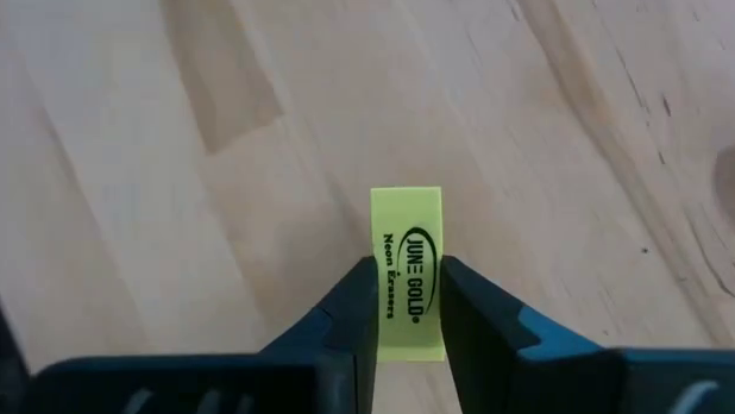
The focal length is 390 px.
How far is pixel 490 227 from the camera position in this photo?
12.1 cm

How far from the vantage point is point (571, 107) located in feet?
0.38

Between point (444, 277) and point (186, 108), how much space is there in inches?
4.17

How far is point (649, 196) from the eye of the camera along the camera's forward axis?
11.4cm

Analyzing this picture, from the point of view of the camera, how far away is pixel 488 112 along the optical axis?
121mm

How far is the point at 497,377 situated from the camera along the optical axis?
0.217ft

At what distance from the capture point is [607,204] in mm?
116

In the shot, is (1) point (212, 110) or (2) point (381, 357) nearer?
(2) point (381, 357)

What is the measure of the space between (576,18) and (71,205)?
7.27 inches

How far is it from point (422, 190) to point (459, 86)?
0.04 metres

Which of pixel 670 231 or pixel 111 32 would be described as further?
pixel 111 32

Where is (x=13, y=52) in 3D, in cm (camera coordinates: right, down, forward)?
(-13.3, -5.8, 14.7)

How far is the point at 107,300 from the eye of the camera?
0.463ft

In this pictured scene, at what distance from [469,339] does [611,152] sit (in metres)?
0.08

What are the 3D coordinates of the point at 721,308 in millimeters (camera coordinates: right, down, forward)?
(105, 30, 111)

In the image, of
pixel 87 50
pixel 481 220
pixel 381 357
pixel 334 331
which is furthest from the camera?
pixel 87 50

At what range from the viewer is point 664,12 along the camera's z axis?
0.11 meters

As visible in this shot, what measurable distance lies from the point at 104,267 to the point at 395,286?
4.37 inches

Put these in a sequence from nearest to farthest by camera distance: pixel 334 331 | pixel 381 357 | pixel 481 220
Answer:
1. pixel 334 331
2. pixel 381 357
3. pixel 481 220

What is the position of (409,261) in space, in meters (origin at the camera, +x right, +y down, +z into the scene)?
(0.011, 0.014, 0.101)

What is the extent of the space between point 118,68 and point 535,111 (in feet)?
0.48

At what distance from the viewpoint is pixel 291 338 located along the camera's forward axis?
0.204 ft
